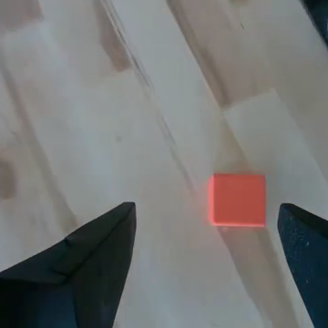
Query: Do I correct left or right to get aligned with the red-orange cube located at x=239, y=199?
A: left B: right
Result: B: right
Query: how far ahead along the gripper direction is the red-orange cube located at x=239, y=199
A: 2.1 inches B: 1.2 inches
Result: A: 2.1 inches
